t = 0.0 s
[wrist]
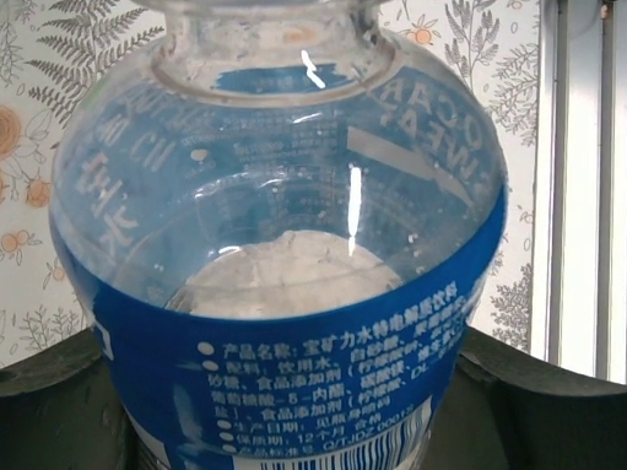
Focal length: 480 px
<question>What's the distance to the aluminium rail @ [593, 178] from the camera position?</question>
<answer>roughly 32.1 cm</answer>
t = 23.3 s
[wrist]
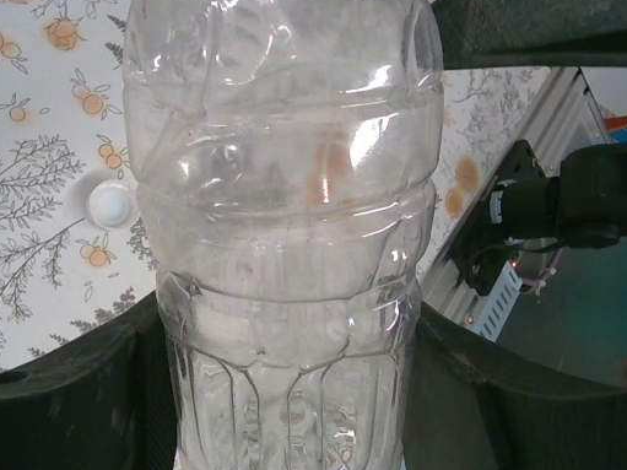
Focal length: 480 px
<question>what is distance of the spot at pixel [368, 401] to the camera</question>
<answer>roughly 10.3 cm</answer>
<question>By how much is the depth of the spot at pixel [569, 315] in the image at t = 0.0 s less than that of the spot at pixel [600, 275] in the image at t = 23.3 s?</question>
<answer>38.2 cm</answer>
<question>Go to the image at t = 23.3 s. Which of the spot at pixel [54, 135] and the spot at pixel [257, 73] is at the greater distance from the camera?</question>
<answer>the spot at pixel [54, 135]</answer>
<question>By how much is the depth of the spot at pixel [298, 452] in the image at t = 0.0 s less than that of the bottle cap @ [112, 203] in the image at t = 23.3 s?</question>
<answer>23.0 cm</answer>
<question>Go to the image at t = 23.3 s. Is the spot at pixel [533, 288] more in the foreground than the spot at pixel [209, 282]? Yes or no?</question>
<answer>no</answer>
